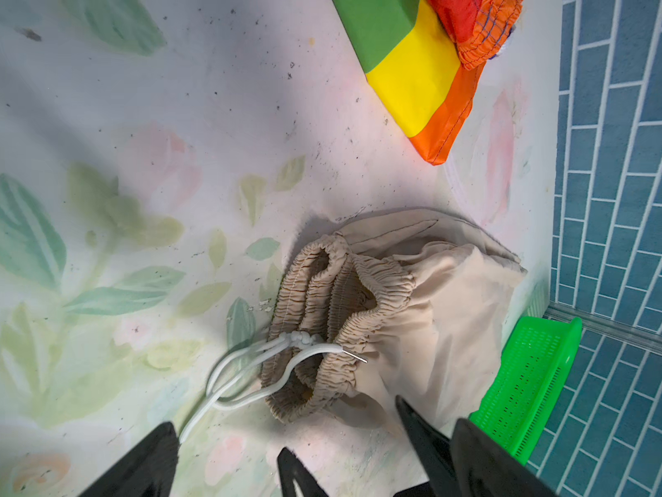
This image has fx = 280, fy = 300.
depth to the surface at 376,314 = 7.3 inches.
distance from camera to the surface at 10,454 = 5.0 inches.
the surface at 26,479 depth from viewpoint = 5.2 inches.
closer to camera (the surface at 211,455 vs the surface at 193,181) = The surface at 193,181.
